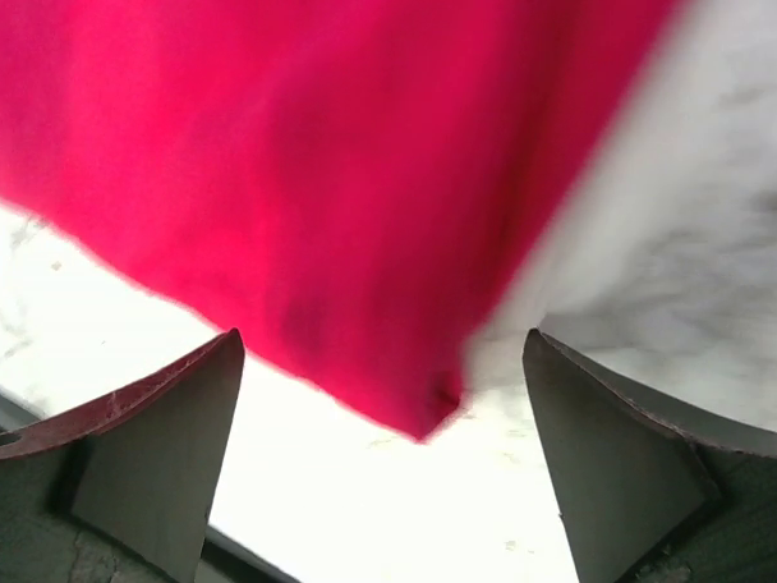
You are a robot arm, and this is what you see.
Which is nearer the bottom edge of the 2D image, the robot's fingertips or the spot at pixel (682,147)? The robot's fingertips
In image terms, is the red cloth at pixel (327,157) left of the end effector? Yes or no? Yes
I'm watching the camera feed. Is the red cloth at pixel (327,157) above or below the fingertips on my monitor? Above
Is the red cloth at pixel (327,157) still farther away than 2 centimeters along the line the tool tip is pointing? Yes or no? Yes
